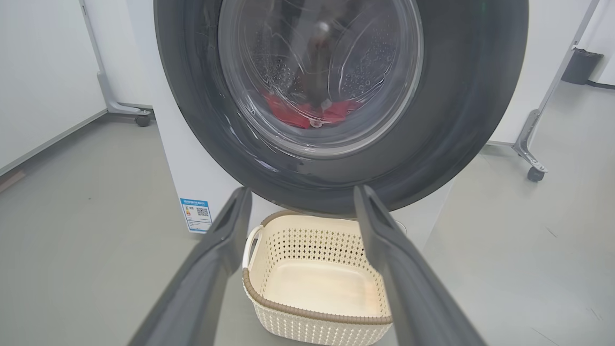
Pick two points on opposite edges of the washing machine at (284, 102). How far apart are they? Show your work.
Physical size ≈ 54.1 cm
Opposite edges: (153, 102), (507, 102)
Size in the image = 507 - 153 = 354 px
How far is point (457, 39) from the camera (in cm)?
34.7
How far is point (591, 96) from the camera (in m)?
2.037
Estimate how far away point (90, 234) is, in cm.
65.1
